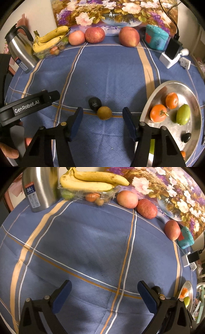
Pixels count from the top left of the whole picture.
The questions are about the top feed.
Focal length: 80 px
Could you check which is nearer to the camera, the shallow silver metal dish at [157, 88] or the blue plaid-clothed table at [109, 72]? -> The shallow silver metal dish.
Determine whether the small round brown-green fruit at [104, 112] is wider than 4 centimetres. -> No.
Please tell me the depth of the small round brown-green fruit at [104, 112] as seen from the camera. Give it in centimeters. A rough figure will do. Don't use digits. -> Thirteen centimetres.
